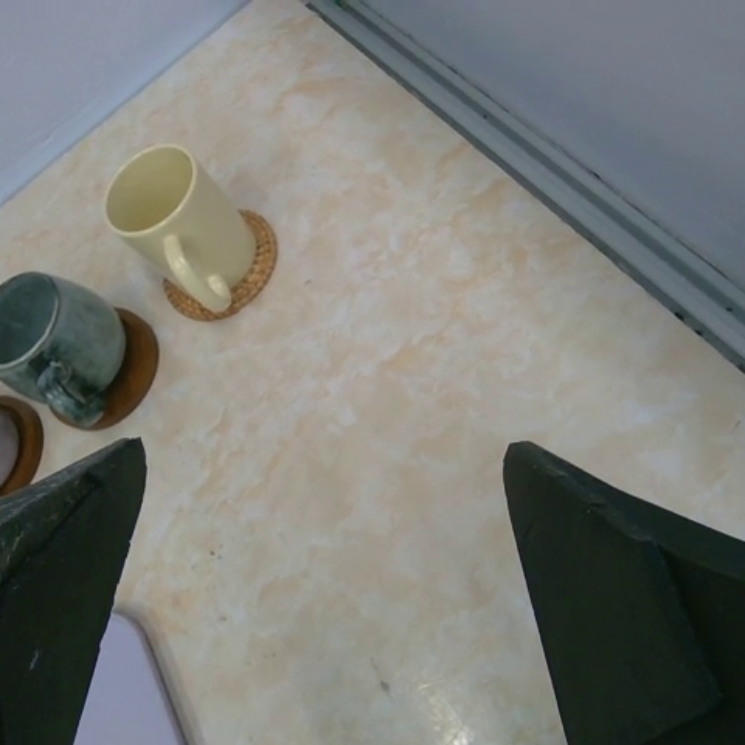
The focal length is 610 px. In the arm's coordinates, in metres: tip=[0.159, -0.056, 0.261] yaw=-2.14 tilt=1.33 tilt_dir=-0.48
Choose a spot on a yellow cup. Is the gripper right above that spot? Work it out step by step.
Yellow cup: pixel (200, 232)
Spot straight below the gripper: (479, 580)
Offset right in the image: about -0.161 m
Offset up in the image: about 0.237 m
Image right, in the arm's axes = (cos(yaw), sin(yaw)) = (cos(-2.14), sin(-2.14)) = (-0.539, -0.842)
Image up, in the arm's axes = (-sin(yaw), cos(yaw)) = (0.842, -0.539)
Move = offset right * image right + offset up * image up = -0.161 * (-0.539, -0.842) + 0.237 * (0.842, -0.539) = (0.286, 0.008) m
New position = tip + move = (0.159, -0.056) + (0.286, 0.008) = (0.445, -0.048) m
Length of the move = sqrt(0.286^2 + 0.008^2) = 0.286 m
Lined up (within 0.02 m)? 0.286 >= 0.02, so no
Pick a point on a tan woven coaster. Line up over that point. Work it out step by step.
Tan woven coaster: pixel (249, 287)
Spot straight below the gripper: (479, 580)
Offset right in the image: about -0.160 m
Offset up in the image: about 0.233 m
Image right, in the arm's axes = (cos(yaw), sin(yaw)) = (cos(-2.14), sin(-2.14)) = (-0.539, -0.842)
Image up, in the arm's axes = (-sin(yaw), cos(yaw)) = (0.842, -0.539)
Move = offset right * image right + offset up * image up = -0.160 * (-0.539, -0.842) + 0.233 * (0.842, -0.539) = (0.282, 0.009) m
New position = tip + move = (0.159, -0.056) + (0.282, 0.009) = (0.441, -0.047) m
Length of the move = sqrt(0.282^2 + 0.009^2) = 0.282 m
Lined up already (within 0.02 m)? 0.282 >= 0.02, so no
